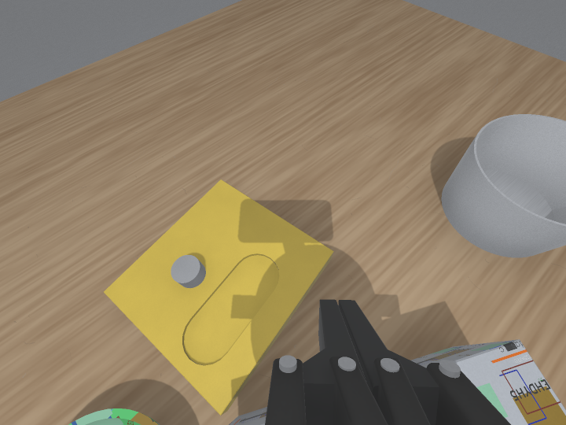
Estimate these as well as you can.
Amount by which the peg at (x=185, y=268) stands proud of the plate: 15 mm
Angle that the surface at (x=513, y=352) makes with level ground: 0°
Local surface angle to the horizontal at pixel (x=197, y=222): 0°
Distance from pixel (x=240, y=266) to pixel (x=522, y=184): 279 mm
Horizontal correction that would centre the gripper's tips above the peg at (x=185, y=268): 108 mm
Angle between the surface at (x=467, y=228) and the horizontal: 84°
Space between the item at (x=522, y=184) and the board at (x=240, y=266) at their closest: 114 mm
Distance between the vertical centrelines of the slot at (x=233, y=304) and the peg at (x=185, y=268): 42 mm
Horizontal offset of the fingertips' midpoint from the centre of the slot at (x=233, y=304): 67 mm
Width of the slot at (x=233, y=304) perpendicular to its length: 37 mm
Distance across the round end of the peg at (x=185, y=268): 22 mm
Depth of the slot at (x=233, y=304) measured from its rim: 3 mm
